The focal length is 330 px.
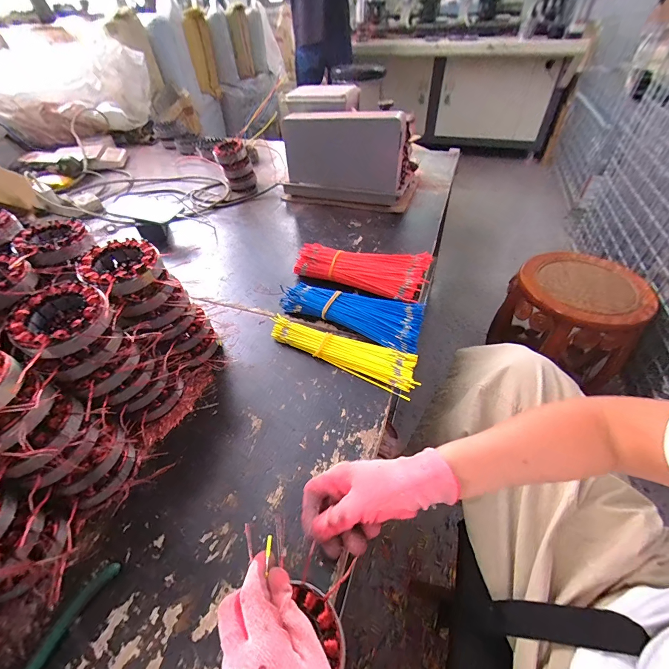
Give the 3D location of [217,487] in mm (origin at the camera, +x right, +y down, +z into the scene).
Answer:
(-139, 183, 389)

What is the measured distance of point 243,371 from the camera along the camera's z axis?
1.654 feet

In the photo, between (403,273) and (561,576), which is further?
(403,273)

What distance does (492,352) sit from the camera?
57.0 cm

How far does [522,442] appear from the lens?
31.4 cm

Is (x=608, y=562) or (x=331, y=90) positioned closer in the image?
(x=608, y=562)

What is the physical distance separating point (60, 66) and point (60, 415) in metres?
1.585

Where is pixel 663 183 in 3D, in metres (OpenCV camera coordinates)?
(0.894, -0.410, 0.887)

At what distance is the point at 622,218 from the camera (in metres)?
1.056

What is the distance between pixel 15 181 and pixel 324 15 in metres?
1.849

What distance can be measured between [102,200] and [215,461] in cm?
90.6

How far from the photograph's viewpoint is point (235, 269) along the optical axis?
685 mm

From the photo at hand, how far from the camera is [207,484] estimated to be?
0.392 metres

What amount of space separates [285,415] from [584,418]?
0.338 metres

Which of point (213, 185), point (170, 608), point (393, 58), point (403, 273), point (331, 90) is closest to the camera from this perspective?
point (170, 608)

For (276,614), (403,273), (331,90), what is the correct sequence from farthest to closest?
(331,90) → (403,273) → (276,614)

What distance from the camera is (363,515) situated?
296 mm

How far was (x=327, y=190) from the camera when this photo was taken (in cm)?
85.5

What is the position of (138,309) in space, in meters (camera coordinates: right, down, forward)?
(-0.244, -0.032, 0.407)

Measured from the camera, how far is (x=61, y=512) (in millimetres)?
362

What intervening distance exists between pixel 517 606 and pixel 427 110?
2.837m

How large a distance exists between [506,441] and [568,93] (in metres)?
2.386
